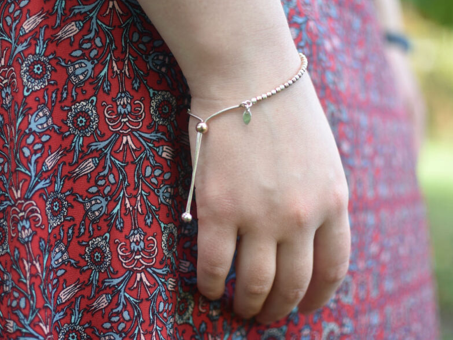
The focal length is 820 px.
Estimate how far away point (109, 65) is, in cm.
40.9
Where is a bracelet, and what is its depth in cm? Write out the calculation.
Pixel: (245, 119)
Edge pixels: (181, 217), (300, 52)
Size in the image = sqrt((300 - 181)**2 + (217 - 52)**2) = 203 px
Physical size ~ 9.8 cm
Depth = focal length * physical size / size in the image = 820 * 9.8 / 203 = 39.6 cm
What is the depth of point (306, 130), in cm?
39.8
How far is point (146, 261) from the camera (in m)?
0.403
